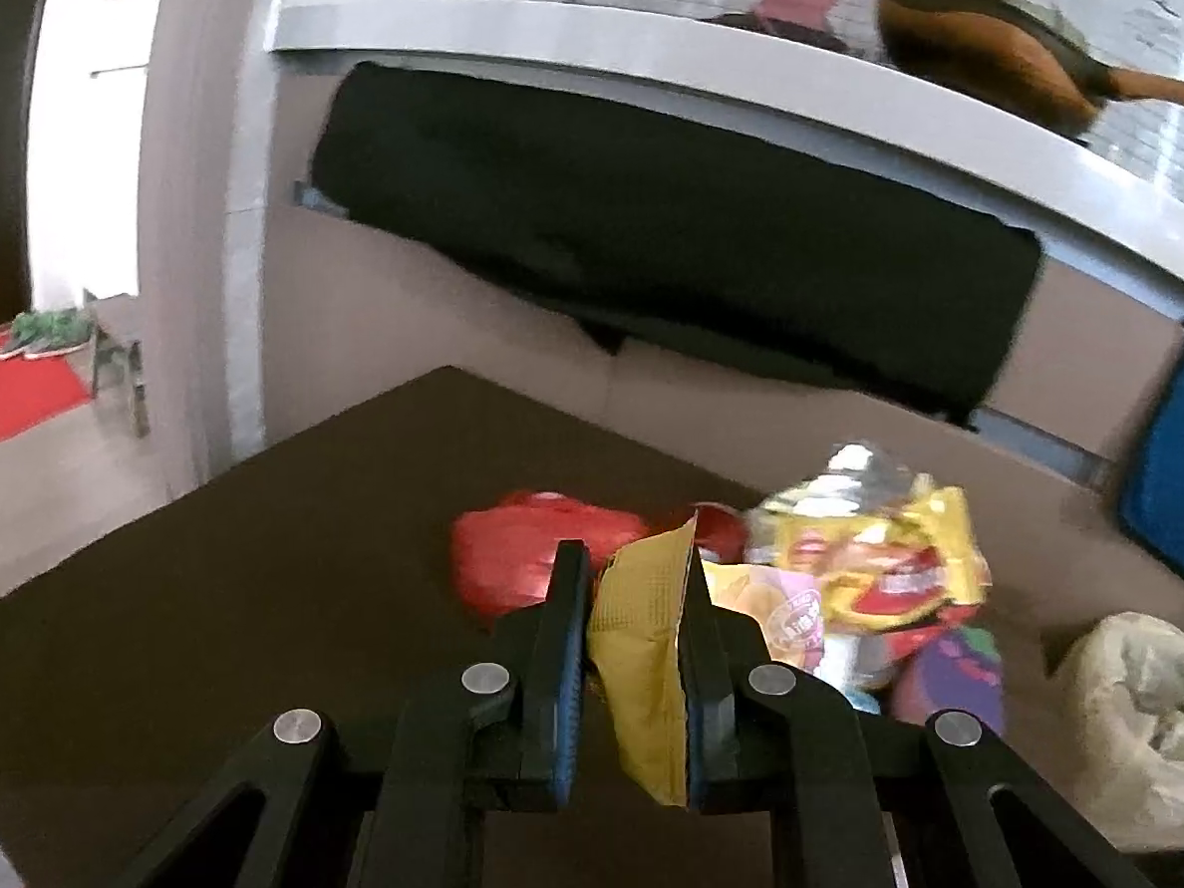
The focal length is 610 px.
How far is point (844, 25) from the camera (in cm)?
81.6
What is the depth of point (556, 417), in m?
0.538
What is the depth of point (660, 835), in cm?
21.4
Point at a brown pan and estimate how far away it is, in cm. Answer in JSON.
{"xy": [957, 37], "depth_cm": 47.0}
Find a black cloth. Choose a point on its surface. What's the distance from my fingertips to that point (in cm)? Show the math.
Where the fingertips would meet: at (622, 557), depth ≈ 13.1 cm
Black cloth: at (713, 244), depth ≈ 43.6 cm
Ahead = object depth − fingertip depth = 43.6 − 13.1 = 30.5 cm
Right of the fingertips ≈ 6.6 cm
Down from the fingertips ≈ -14.7 cm
Distance = √(ahead² + right² + down²) = √(30.5² + 6.6² + (-14.7)²) = 34.5 cm
